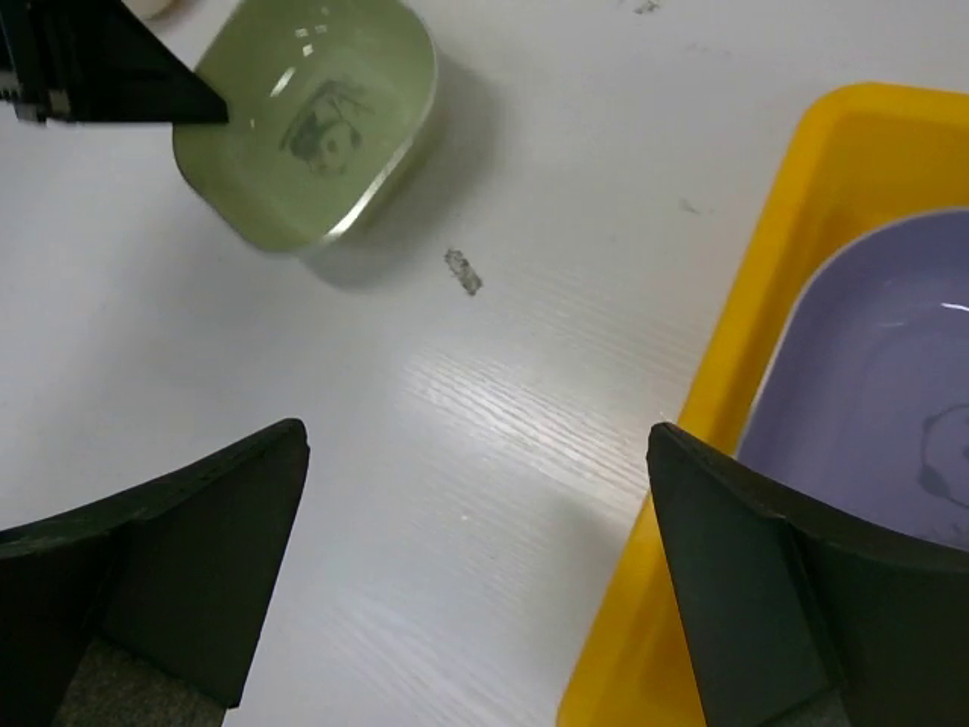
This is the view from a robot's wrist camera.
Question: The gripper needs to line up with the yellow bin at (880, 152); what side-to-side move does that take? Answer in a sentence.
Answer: Lining my fingers up with the yellow bin takes a sideways move of 13.9 cm right.

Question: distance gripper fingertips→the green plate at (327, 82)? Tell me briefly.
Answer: The green plate lies roughly 28.3 cm from the fingertips.

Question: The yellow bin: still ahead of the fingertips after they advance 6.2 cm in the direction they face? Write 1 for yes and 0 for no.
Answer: 1

